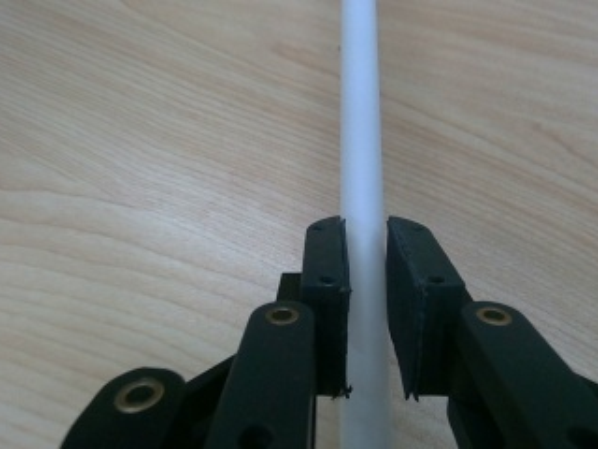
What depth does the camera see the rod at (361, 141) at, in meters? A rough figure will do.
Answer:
It's 0.09 m away.
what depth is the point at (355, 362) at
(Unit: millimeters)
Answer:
Estimated at 83 mm.
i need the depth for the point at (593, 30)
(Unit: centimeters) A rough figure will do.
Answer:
Maybe 17 cm.
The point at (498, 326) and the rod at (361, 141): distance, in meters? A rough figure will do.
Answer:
Approximately 0.05 m.
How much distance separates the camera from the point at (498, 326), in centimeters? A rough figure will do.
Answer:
The point at (498, 326) sits about 6 cm away.
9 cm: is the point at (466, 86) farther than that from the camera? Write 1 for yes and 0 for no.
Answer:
1
